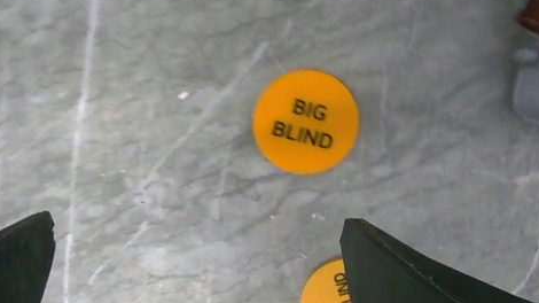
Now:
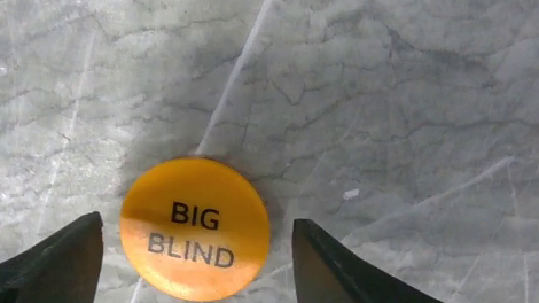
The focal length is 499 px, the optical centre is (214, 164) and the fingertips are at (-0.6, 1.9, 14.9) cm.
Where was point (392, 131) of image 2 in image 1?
[191, 48]
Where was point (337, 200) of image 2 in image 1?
[176, 102]
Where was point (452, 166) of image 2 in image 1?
[235, 58]
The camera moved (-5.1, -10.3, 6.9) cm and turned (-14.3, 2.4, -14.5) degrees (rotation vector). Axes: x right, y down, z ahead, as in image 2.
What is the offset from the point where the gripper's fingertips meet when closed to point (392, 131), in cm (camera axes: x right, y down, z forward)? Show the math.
Match in image 1: (191, 48)
Lens distortion: small
Without the rotation = (191, 48) rotated by (14.3, -2.4, 14.5) degrees = (216, -99)
Shift in y = -99 − 131 = -230 px
Pixels from centre = -99 − 164 = -263 px
Depth = (focal length × move down − pixels from centre × move ahead) ÷ shift = (499 × (-10.3) − (-263) × 6.9) ÷ (-230) = (-5139.7 − (-1814.7)) ÷ (-230) = -3325 ÷ (-230) = 14.5 cm
Right of the camera = (x − centre x) × depth ÷ focal length = (392 − 214) × 14.5 ÷ 499 = 5.2 cm
Down from the camera = (y − centre y) × depth ÷ focal length = (131 − 164) × 14.5 ÷ 499 = -1.0 cm
Offset = (right, down, depth) − fingertips = (5.2, -1.0, 14.5) − (-0.6, 1.9, 14.9) = (5.8, -2.9, -0.4) cm
Is that point where the fingertips would close? no
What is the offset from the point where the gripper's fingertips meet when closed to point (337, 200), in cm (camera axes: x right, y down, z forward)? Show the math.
Match in image 1: (176, 102)
Lens distortion: small
Without the rotation = (176, 102) rotated by (14.3, -2.4, 14.5) degrees = (186, -42)
Shift in y = -42 − 200 = -242 px
Pixels from centre = -42 − 164 = -206 px
Depth = (focal length × move down − pixels from centre × move ahead) ÷ shift = (499 × (-10.3) − (-206) × 6.9) ÷ (-242) = (-5139.7 − (-1421.4)) ÷ (-242) = -3718.3 ÷ (-242) = 15.4 cm
Right of the camera = (x − centre x) × depth ÷ focal length = (337 − 214) × 15.4 ÷ 499 = 3.8 cm
Down from the camera = (y − centre y) × depth ÷ focal length = (200 − 164) × 15.4 ÷ 499 = 1.1 cm
Offset = (right, down, depth) − fingertips = (3.8, 1.1, 15.4) − (-0.6, 1.9, 14.9) = (4.4, -0.8, 0.5) cm
Is that point where the fingertips would close? maybe
